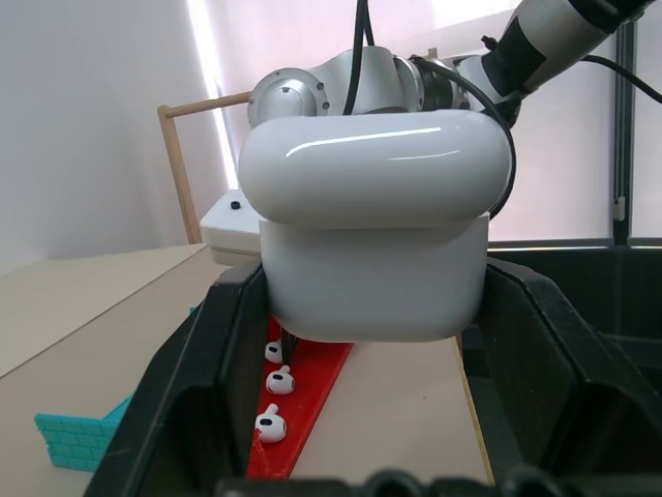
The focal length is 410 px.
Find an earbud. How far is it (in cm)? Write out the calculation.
Location: (272, 429)
Opposite edges: (265, 411), (276, 441)
Apparent span = √((276 − 265)² + (441 − 411)²) = 32 px
True span ≈ 1.7 cm
Depth = focal length × true span / apparent span = 410 × 1.7 / 32 = 21.8 cm
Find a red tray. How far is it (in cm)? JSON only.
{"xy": [316, 364], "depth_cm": 28.8}
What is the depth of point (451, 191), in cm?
7.2
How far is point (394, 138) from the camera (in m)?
0.072
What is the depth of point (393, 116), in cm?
7.6
